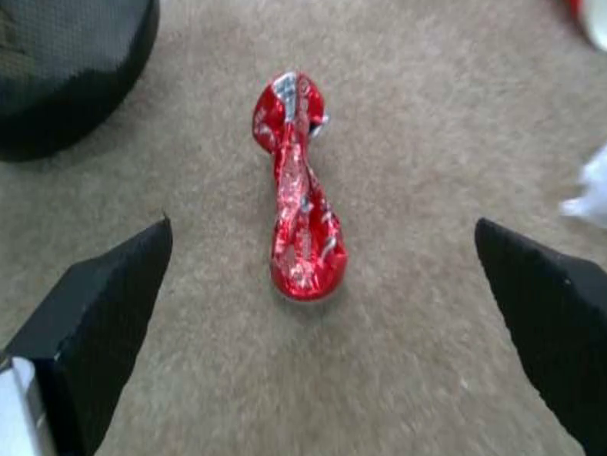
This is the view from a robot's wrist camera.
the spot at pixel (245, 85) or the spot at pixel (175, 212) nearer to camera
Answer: spot at pixel (175, 212)
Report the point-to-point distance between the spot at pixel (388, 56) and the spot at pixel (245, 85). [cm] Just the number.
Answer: 13.4
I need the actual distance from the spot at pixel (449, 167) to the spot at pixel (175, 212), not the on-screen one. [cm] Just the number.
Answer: 21.4
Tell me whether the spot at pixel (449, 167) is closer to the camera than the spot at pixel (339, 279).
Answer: no
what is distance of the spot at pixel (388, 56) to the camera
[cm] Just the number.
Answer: 34.7
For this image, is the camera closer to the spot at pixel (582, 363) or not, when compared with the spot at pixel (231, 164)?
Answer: yes
